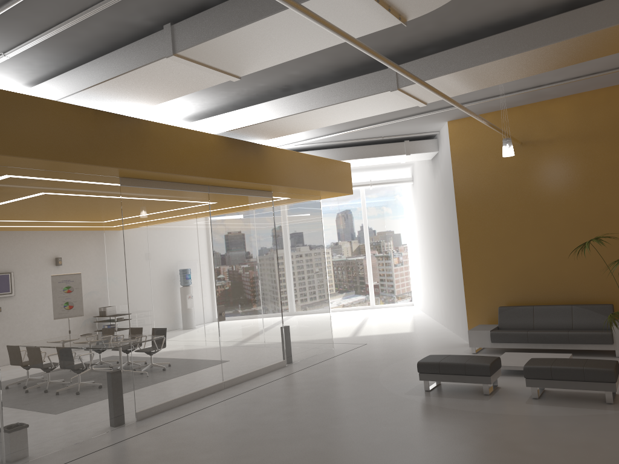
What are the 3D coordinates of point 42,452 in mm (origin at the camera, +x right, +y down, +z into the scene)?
(-3008, 2483, 6041)

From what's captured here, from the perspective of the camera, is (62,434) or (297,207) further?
(297,207)

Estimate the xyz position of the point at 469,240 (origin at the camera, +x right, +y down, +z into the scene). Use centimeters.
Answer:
(320, 16, 1069)

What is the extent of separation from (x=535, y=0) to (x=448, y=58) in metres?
1.11

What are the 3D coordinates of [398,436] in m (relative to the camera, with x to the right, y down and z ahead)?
(0.95, 2.17, 5.69)

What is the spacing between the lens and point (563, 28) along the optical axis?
5.75m

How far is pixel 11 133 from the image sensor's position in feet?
18.4

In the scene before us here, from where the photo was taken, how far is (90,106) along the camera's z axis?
6.74 m

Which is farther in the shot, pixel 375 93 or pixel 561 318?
pixel 561 318

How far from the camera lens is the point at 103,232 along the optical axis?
699 centimetres

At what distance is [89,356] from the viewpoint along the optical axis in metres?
6.65

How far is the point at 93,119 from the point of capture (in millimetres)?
6448

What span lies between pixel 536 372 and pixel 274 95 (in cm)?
531

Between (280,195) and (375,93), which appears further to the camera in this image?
(280,195)

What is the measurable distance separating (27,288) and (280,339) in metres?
4.87

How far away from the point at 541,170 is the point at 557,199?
23.8 inches

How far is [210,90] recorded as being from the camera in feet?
25.4

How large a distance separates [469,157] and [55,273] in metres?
7.81

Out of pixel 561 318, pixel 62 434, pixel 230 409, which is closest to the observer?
pixel 62 434

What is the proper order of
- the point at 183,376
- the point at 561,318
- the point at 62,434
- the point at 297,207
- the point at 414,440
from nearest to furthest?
the point at 414,440
the point at 62,434
the point at 183,376
the point at 561,318
the point at 297,207

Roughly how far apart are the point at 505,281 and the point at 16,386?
831 centimetres

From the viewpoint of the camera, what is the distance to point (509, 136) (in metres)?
9.29

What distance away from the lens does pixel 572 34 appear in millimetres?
5707
